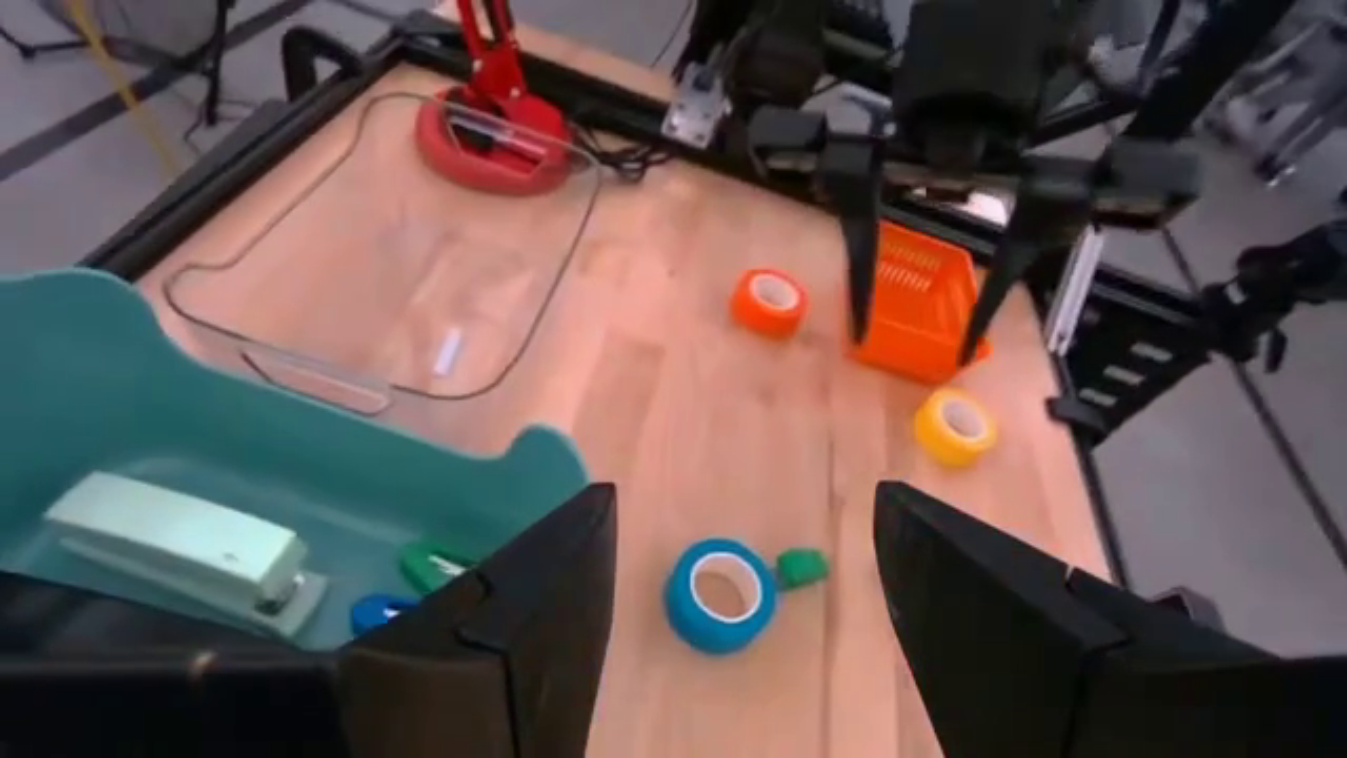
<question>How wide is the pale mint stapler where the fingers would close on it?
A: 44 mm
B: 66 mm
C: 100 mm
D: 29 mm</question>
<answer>A</answer>
